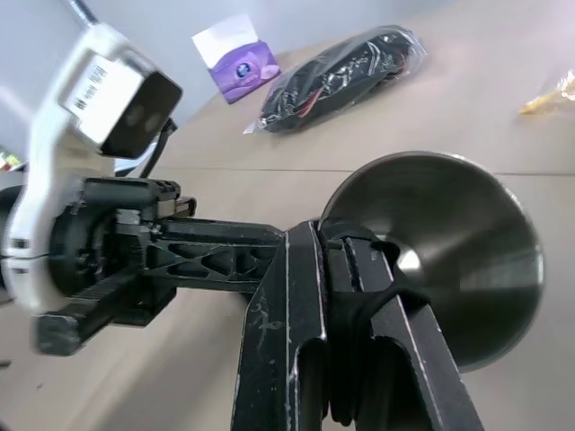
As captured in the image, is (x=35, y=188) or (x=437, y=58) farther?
(x=437, y=58)

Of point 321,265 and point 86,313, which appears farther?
point 86,313

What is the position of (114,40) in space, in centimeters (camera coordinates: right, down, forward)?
(-5.9, -6.1, 12.3)

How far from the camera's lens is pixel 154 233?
134mm

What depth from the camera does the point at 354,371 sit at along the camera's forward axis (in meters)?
0.061

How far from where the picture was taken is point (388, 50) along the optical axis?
370mm

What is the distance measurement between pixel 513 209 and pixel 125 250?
142 millimetres

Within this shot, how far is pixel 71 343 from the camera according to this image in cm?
10.5

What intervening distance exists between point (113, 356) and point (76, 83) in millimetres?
237

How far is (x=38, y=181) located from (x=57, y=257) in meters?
0.029

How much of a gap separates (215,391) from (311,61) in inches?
14.42

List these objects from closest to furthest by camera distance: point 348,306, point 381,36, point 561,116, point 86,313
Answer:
point 348,306 < point 86,313 < point 561,116 < point 381,36

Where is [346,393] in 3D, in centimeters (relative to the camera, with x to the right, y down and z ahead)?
(1.1, 3.2, 6.3)

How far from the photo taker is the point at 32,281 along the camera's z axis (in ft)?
0.422

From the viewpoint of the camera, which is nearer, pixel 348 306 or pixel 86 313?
pixel 348 306

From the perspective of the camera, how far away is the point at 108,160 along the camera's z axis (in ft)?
0.489

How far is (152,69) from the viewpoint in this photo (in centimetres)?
12.7

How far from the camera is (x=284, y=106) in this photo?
15.91 inches

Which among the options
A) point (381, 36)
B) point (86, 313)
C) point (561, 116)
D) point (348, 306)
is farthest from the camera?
point (381, 36)

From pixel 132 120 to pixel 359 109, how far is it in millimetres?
318

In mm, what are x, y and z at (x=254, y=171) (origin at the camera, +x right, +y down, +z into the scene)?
(-33, -51, 421)

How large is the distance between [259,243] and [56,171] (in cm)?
8.0

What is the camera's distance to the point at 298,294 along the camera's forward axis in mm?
64
